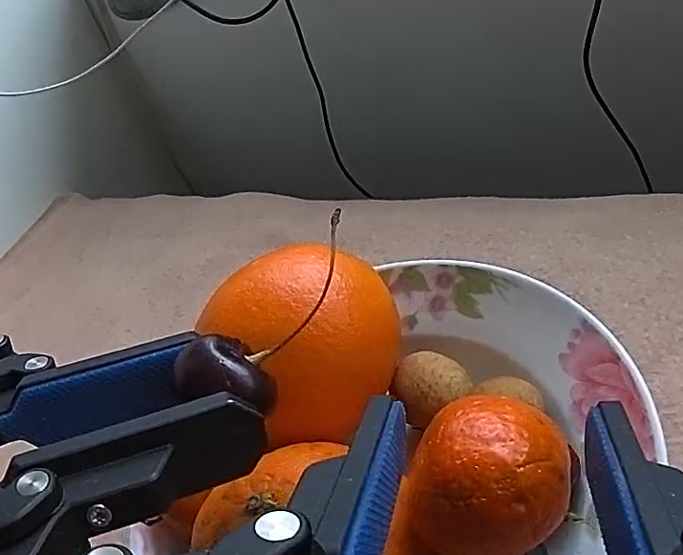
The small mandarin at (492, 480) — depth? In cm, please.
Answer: About 11.2 centimeters
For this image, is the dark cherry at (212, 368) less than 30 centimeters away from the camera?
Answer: Yes
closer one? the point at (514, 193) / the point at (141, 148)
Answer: The point at (514, 193)
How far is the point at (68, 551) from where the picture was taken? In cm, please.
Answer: About 9.0 centimeters
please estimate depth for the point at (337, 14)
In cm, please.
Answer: About 40.1 centimeters
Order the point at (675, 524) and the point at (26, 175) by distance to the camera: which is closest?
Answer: The point at (675, 524)
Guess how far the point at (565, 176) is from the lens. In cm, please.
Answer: About 40.1 centimeters
